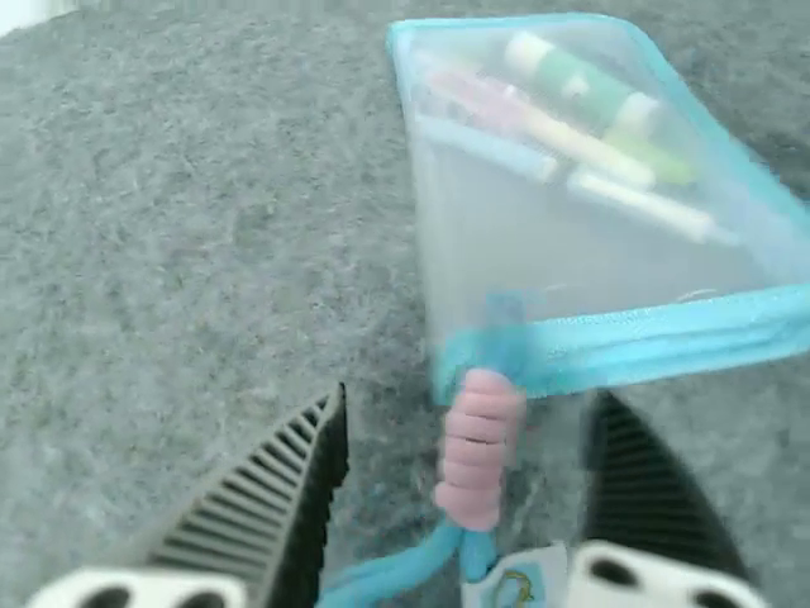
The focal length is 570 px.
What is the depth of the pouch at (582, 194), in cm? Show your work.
Real size ≈ 13.3 cm
Endpoints: (417, 216), (769, 170)
Size in pixels = √((769 - 417)² + (216 - 170)²) = 355 px
Distance from the camera = focal length × real size / size in pixels = 570 × 13.3 / 355 = 21.4 cm
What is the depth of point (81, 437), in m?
0.198
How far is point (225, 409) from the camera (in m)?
0.197
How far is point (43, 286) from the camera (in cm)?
22.6
